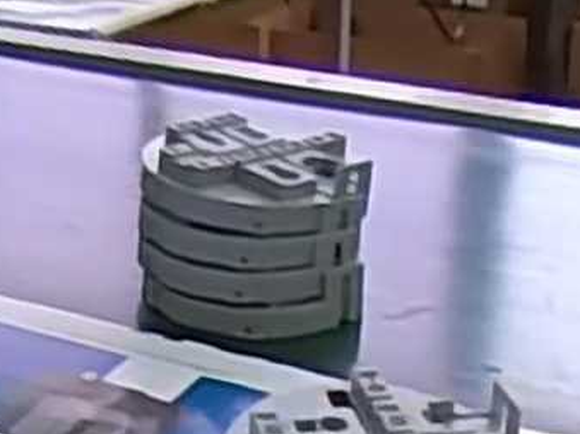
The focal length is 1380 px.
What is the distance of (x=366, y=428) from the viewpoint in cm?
48.3

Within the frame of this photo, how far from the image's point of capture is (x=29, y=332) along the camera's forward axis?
58.4 centimetres

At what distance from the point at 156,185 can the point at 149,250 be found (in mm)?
31

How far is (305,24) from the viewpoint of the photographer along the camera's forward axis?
8.451ft

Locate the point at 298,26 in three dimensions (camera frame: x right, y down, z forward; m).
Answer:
(0.015, -0.354, 2.579)

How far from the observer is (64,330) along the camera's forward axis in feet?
1.911

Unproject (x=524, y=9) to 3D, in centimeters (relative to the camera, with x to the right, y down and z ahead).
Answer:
(44.1, -39.3, 268.0)

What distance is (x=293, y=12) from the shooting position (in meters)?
2.586

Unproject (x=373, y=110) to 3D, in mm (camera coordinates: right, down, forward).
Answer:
(56, -72, 946)

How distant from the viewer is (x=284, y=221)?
1.983 ft

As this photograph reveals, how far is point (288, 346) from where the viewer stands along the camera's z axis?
61.9cm

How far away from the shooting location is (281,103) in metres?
0.973

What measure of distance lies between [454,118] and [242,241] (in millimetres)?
355

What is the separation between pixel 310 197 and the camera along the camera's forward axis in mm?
609

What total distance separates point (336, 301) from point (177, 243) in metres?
0.076
